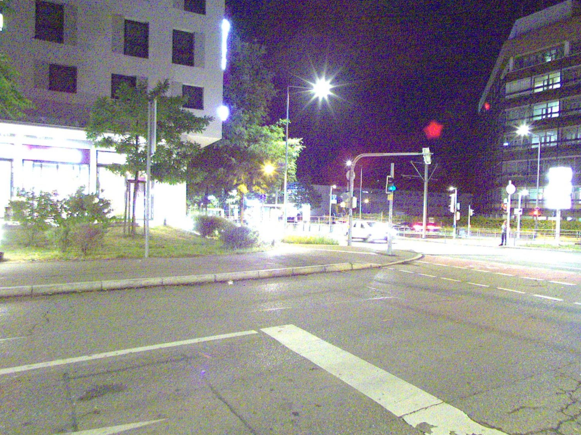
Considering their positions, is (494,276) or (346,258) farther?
(346,258)

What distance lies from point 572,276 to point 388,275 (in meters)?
5.03

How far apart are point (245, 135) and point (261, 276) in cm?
2826

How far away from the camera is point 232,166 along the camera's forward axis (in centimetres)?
3034

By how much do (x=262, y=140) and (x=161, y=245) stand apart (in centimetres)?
2082

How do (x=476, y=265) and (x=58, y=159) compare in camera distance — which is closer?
(x=476, y=265)

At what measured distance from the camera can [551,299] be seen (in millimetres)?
7264

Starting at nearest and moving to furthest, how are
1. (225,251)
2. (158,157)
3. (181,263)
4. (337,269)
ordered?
1. (181,263)
2. (337,269)
3. (225,251)
4. (158,157)

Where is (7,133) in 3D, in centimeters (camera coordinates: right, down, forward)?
(-1311, -373, 1705)

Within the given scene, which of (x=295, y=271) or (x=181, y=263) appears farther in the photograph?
(x=295, y=271)

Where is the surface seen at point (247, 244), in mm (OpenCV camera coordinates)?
(-1391, 835, 12390)

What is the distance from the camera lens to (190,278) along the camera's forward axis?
7.62 metres

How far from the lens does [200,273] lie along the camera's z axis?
25.5 feet

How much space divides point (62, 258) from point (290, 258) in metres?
5.43

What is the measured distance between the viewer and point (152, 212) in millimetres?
20427

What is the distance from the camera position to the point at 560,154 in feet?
180

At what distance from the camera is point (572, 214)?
5489 cm

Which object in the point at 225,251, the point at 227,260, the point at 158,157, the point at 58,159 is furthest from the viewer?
the point at 58,159

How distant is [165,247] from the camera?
35.7 ft

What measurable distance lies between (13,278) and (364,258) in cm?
948

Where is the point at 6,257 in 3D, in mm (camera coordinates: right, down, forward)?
(-6123, 822, 7939)

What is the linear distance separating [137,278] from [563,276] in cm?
1034

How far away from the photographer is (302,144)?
3521cm
